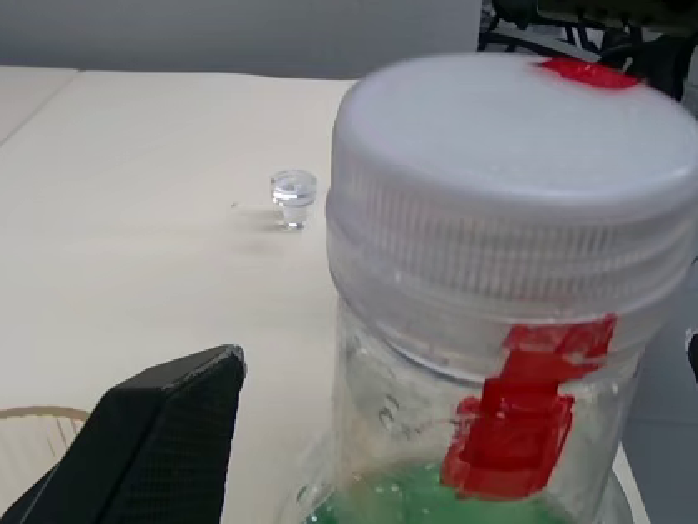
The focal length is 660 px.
I'm checking: the spot at (140, 423) further than 10 centimeters from the camera?
A. No B. Yes
A.
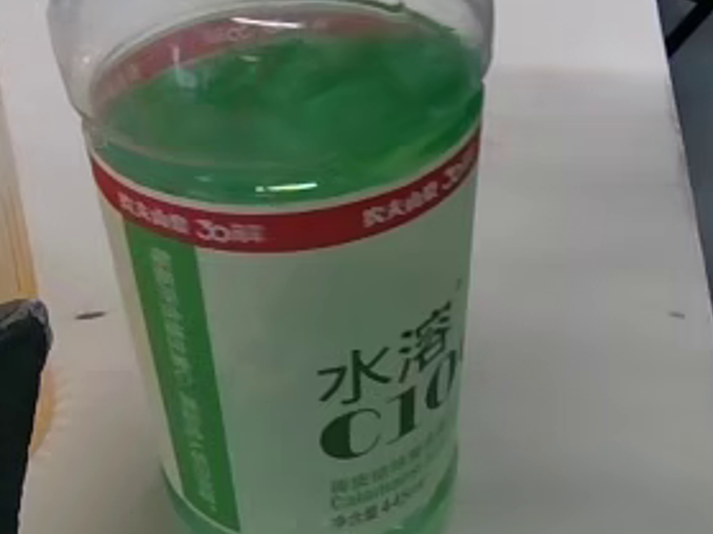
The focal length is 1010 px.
I'm checking: the spot at (711, 530) further than 44 centimeters from the camera?
A. Yes B. No
B.
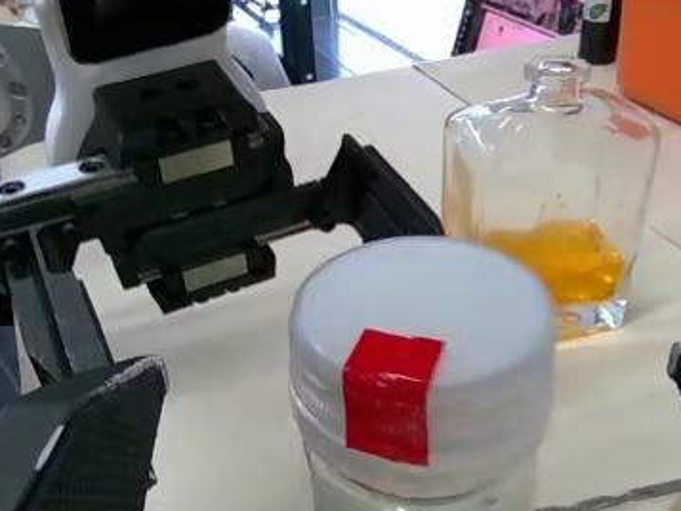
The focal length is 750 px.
I'm checking: the spot at (84, 94) further than 50 centimeters from the camera?
A. No B. Yes
A.
